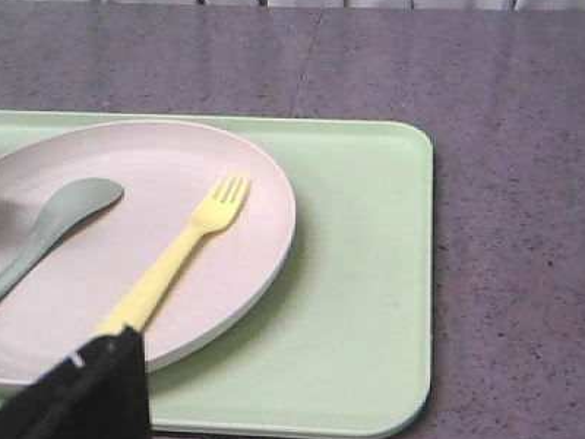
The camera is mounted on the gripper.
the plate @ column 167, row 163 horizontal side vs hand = left
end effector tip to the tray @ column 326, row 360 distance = 27 cm
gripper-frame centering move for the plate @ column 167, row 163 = left 14 cm, down 9 cm
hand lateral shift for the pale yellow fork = left 10 cm
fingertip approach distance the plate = 38 cm
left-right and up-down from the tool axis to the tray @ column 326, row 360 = left 2 cm, down 15 cm
